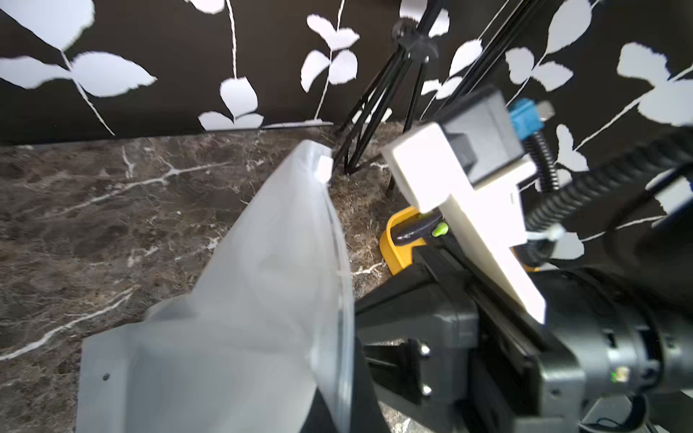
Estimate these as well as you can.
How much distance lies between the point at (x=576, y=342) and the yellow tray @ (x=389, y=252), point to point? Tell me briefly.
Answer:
Best guess: 39.1cm.
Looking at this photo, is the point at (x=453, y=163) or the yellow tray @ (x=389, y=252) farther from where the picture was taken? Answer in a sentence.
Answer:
The yellow tray @ (x=389, y=252) is the farther one.
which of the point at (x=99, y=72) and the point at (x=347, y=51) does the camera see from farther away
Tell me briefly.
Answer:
the point at (x=347, y=51)
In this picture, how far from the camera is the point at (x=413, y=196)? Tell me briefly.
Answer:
10.3cm from the camera.
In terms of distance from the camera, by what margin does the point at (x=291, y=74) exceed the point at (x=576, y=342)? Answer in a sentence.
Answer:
My estimate is 42.9cm.
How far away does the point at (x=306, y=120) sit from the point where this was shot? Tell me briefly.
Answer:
Maybe 65.4cm.
